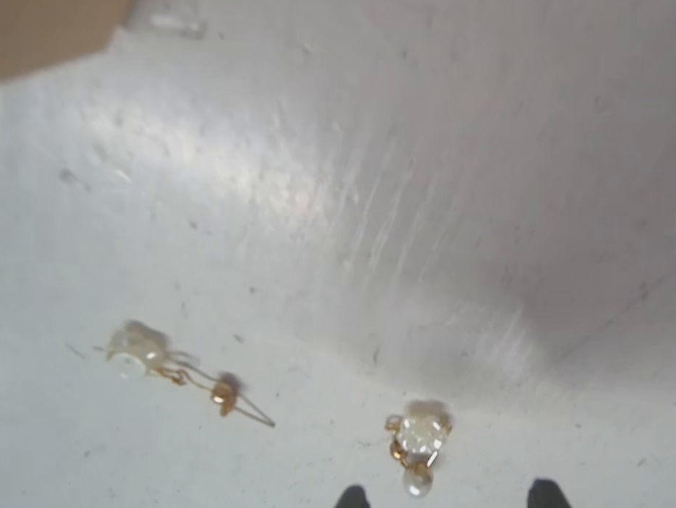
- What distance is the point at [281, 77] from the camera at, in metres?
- 0.083 m
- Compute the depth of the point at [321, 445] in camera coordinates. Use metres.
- 0.130 m
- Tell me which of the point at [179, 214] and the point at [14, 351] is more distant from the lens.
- the point at [14, 351]
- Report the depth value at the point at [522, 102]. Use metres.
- 0.080 m
